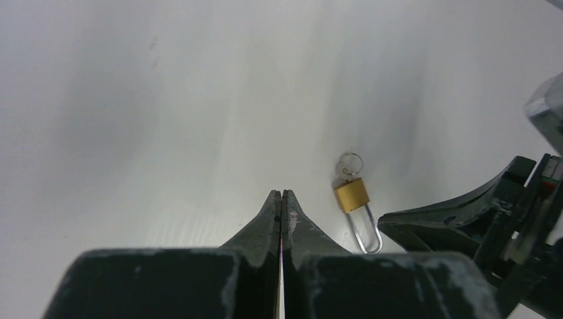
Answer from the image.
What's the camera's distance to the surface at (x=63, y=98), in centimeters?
22.0 centimeters
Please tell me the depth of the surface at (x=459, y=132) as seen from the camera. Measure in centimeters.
33.7 centimeters
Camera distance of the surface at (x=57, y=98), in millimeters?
219 millimeters
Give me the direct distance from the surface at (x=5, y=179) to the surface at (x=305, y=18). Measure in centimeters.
28.3 centimeters
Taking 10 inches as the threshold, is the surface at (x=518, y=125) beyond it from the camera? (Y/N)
Y
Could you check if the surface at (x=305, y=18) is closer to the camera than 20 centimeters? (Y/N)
N
